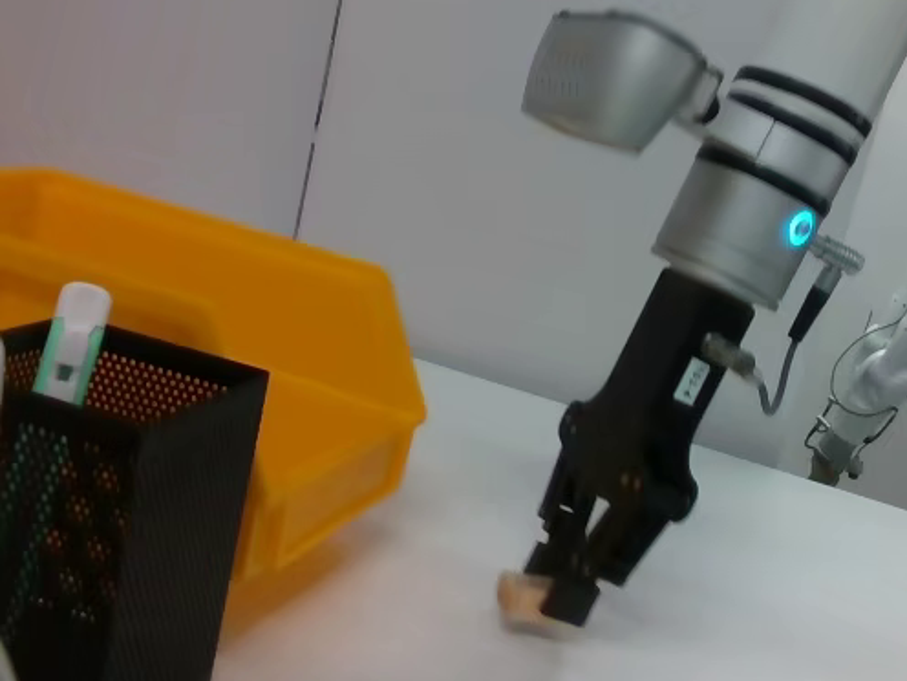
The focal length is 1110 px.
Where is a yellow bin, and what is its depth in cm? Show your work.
Pixel: (289, 308)
Edge pixels: (82, 179), (378, 499)
Size in the image = sqrt((378 - 82)**2 + (499 - 179)**2) = 436 px
Real size ~ 21.0 cm
Distance = focal length * real size / size in the image = 1110 * 21.0 / 436 = 53.5 cm
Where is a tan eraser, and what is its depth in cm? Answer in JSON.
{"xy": [522, 592], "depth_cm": 45.1}
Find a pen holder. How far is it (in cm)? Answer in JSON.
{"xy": [123, 489], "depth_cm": 29.2}
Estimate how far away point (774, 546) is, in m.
0.621
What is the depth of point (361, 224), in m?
0.832
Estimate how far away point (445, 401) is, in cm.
73.7
